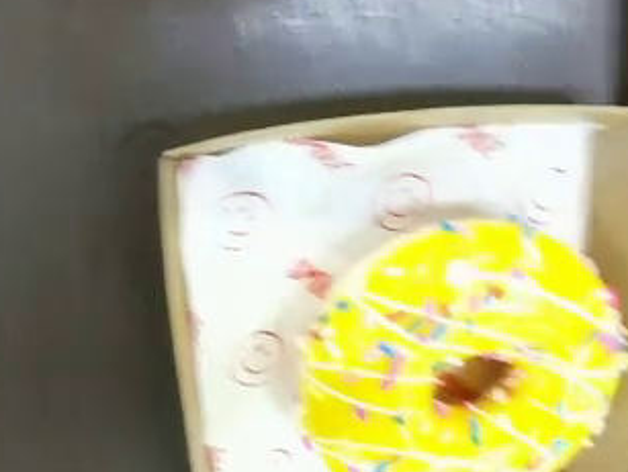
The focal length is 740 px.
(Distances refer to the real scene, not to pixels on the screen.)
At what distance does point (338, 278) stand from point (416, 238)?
0.025 meters

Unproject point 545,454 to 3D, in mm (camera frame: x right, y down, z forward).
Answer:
(68, 63, 202)

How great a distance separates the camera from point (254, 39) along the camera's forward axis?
0.627ft

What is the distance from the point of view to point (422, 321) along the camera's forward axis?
188mm

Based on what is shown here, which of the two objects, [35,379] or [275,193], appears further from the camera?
[35,379]

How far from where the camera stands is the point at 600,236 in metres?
0.204

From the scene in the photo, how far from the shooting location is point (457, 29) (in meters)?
0.195

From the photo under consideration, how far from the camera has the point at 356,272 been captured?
0.612 ft

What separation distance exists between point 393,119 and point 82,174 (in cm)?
8.6

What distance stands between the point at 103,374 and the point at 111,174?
6.3 cm

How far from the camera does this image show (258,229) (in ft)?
0.598

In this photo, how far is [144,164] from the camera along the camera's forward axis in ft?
0.654

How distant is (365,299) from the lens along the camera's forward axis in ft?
0.615

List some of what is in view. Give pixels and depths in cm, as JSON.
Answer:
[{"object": "yellow donut", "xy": [465, 372], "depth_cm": 19.4}]

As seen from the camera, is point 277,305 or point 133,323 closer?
point 277,305

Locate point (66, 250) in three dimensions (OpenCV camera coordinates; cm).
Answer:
(-7.1, 0.3, 20.4)

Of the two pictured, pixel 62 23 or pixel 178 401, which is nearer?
pixel 62 23

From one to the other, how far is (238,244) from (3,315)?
0.082 m
